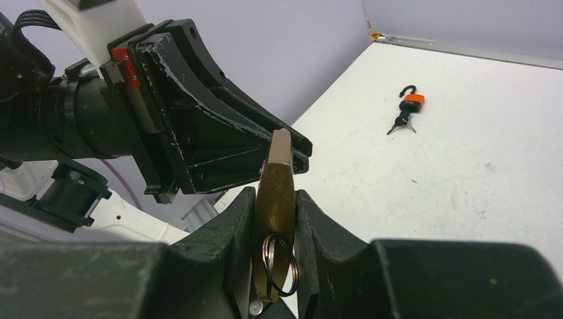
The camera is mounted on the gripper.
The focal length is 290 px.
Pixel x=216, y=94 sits 0.182 m from the camera.
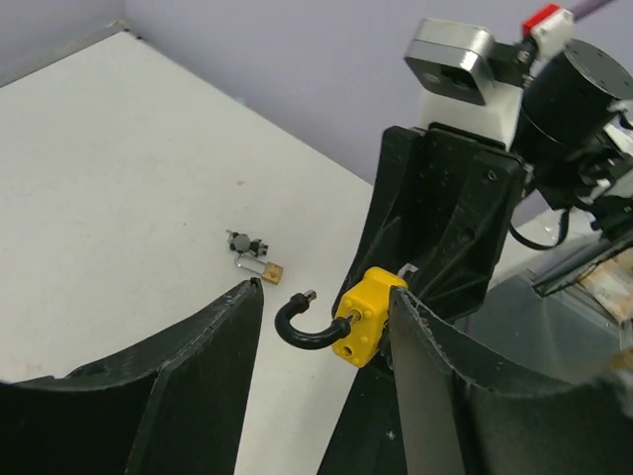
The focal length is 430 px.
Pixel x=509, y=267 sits 0.554 m from the camera.
